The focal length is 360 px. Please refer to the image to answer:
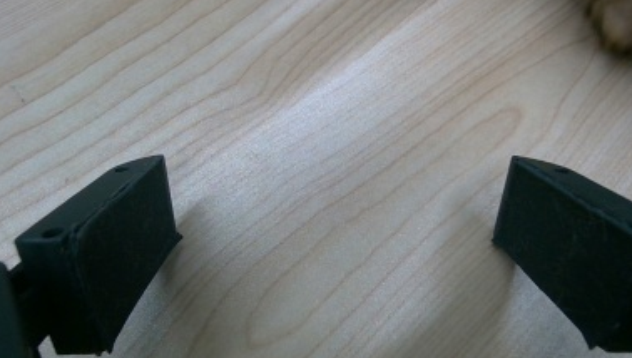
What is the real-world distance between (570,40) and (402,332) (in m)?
0.121

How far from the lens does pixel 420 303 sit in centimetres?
9.6

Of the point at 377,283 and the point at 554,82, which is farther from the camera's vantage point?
the point at 554,82

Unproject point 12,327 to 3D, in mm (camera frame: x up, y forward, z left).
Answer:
(-20, 48, 41)

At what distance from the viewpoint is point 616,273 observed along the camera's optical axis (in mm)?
62

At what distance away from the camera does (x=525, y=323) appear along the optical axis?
0.312ft

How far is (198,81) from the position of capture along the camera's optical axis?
12.2cm

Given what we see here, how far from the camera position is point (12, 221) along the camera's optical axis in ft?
0.337

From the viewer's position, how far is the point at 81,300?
2.33 inches

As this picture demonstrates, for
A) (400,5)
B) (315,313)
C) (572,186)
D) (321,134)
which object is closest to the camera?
(572,186)

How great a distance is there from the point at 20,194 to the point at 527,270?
0.139 meters

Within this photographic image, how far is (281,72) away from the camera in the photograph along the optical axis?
12.4cm

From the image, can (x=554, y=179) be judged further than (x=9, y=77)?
No

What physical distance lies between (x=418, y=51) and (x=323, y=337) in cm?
10.0

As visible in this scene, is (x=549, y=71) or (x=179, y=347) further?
(x=549, y=71)

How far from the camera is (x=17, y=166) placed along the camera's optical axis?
4.29 inches

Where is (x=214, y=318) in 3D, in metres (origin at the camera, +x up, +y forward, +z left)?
(-0.037, 0.094, 0.027)

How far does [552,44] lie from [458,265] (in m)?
0.092

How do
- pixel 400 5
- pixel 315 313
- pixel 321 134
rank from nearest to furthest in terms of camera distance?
pixel 315 313 → pixel 321 134 → pixel 400 5

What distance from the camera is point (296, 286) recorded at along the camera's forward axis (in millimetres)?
98

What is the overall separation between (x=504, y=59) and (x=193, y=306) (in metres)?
0.130

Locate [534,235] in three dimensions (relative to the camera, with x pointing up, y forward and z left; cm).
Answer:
(-1.3, 8.1, -4.9)

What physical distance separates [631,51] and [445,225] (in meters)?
0.099
